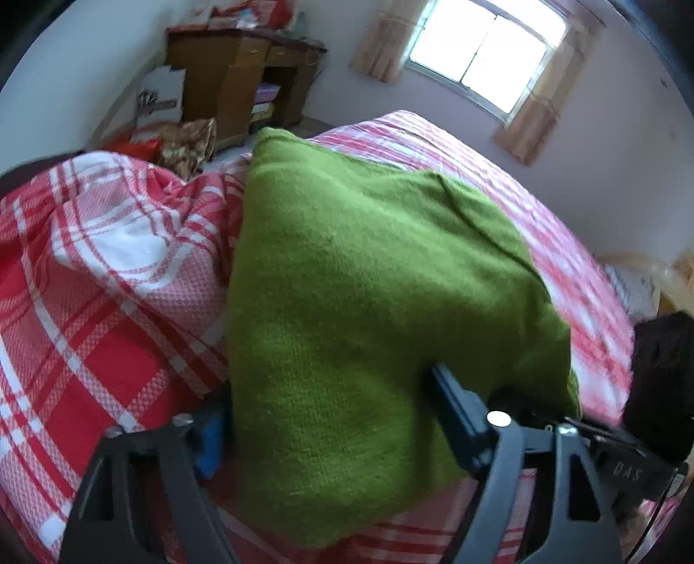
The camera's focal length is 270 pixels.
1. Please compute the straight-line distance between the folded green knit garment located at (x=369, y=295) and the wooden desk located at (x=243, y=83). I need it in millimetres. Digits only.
1602
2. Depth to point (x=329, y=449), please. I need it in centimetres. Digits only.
7.4
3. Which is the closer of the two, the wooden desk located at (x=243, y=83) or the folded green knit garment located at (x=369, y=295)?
folded green knit garment
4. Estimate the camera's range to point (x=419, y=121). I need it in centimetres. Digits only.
93.9
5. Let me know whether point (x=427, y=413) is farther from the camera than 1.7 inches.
Yes
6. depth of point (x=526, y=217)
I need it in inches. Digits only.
22.9
